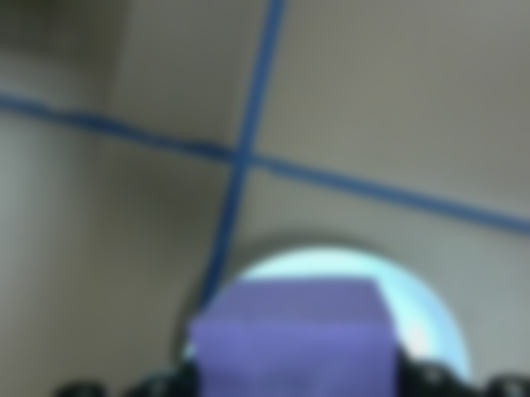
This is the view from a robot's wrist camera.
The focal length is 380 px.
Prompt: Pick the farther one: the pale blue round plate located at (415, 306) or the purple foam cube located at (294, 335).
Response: The pale blue round plate

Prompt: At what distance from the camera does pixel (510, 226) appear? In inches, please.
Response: About 10.1 inches

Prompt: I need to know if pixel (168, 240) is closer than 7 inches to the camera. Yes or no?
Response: No

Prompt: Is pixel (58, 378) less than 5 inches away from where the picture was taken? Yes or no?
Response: No

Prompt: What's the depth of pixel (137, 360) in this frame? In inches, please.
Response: About 10.6 inches

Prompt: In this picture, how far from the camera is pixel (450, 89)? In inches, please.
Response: About 9.9 inches

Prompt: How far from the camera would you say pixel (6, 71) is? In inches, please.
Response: About 10.2 inches

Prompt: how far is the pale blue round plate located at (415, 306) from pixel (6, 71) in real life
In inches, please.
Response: About 12.6 inches

